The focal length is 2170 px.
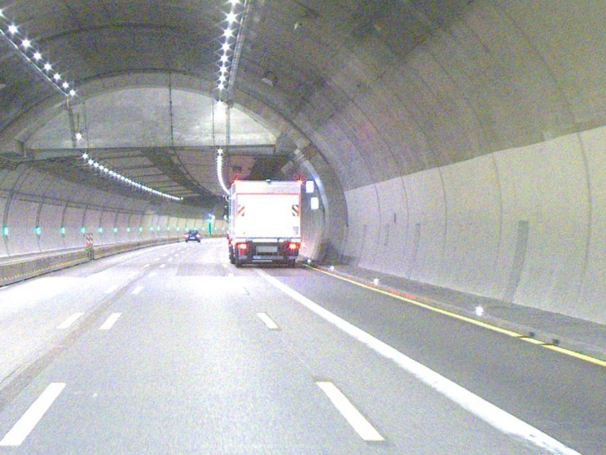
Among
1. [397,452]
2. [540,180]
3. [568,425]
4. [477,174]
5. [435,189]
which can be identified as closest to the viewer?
[397,452]

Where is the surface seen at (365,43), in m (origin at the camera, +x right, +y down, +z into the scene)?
(1.55, -4.59, 54.74)

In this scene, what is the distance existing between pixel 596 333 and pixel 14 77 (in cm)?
4793

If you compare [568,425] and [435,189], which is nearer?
[568,425]

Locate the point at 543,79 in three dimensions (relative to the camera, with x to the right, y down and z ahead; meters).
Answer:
(4.17, -2.55, 37.96)

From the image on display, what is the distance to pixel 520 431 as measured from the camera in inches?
646

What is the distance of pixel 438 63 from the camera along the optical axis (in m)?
47.8

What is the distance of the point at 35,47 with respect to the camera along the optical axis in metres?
69.4

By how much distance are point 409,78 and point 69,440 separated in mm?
39305

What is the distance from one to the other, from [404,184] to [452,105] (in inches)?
815

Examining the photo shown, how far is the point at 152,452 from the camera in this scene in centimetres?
1460

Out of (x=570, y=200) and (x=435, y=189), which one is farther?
(x=435, y=189)

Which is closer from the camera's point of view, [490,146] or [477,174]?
[490,146]

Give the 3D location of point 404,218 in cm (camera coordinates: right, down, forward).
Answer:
(341, -28, 7285)

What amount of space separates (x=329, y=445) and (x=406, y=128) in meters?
48.1

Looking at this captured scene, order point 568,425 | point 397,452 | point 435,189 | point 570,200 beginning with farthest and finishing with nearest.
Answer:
point 435,189 > point 570,200 > point 568,425 > point 397,452

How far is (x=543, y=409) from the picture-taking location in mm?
18410

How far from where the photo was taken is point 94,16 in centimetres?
6715

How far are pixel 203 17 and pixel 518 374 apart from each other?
46.0m

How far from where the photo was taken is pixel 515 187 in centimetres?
4541

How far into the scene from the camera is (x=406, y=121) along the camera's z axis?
6213cm

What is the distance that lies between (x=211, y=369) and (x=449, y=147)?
32.6 meters

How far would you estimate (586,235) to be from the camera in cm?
3726
